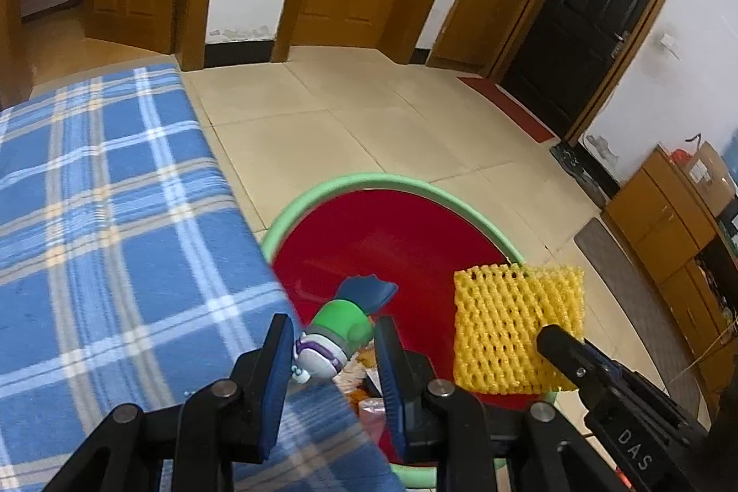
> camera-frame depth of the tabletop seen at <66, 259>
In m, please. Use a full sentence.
The distance between the lens and the tabletop seen at <66, 259> is 0.146 m.
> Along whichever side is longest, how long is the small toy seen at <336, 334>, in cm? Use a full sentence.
In the real world, the longest dimension of the small toy seen at <336, 334> is about 4.7 cm.
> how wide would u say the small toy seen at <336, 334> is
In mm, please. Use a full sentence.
The small toy seen at <336, 334> is roughly 20 mm across.
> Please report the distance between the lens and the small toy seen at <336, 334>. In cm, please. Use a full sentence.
The depth of the small toy seen at <336, 334> is 11.0 cm.
